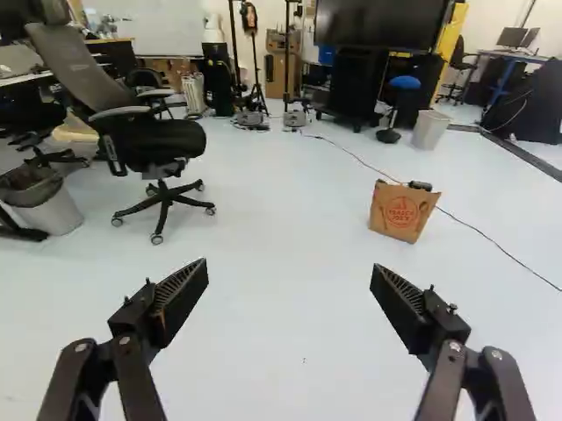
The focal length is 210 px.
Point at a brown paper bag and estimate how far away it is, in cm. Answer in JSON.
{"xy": [399, 213], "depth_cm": 133.0}
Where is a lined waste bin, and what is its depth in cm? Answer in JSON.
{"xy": [53, 210], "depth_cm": 120.4}
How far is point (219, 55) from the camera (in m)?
2.90
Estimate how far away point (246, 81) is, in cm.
513.4
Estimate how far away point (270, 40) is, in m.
3.88
